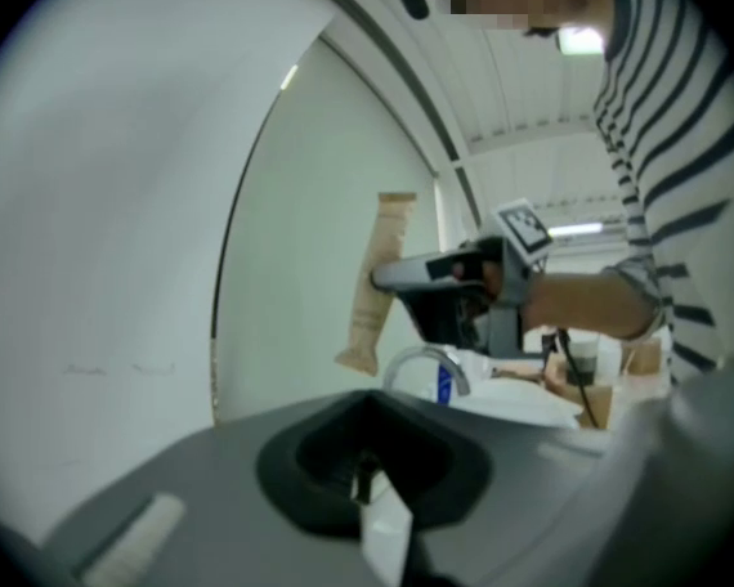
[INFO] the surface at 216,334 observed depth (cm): 29.1
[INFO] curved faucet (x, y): 426,352
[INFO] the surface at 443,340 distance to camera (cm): 20.6
